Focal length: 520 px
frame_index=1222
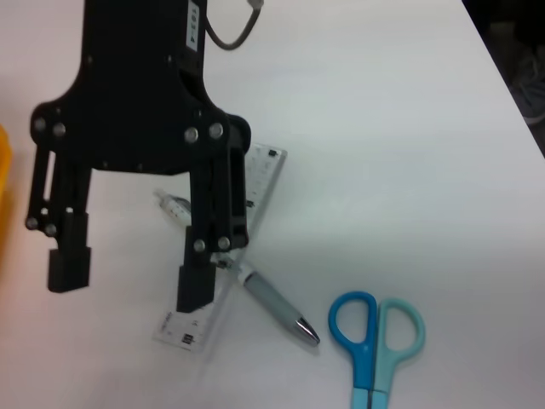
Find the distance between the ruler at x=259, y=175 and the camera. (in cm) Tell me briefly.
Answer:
It's 35.9 cm away.
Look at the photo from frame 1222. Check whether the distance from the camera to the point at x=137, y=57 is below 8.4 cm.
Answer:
No.
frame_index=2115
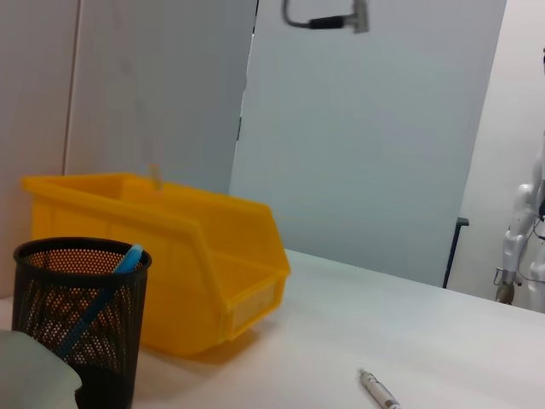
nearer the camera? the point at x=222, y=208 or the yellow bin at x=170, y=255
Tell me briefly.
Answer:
The yellow bin at x=170, y=255 sits closer.
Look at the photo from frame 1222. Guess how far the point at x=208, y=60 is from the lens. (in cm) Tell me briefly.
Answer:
It's about 43.2 cm away.
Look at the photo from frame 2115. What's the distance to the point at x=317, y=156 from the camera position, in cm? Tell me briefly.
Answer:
89.2 cm or so.
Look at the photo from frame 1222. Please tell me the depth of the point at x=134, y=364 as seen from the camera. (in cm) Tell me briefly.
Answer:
It's roughly 29.7 cm from the lens.
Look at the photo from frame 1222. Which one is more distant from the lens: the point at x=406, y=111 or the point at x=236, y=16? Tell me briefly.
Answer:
The point at x=236, y=16.
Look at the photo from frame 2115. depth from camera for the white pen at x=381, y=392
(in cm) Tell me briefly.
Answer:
Maybe 41.4 cm.
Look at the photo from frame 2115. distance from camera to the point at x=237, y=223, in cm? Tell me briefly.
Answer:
I'd say 53.0 cm.
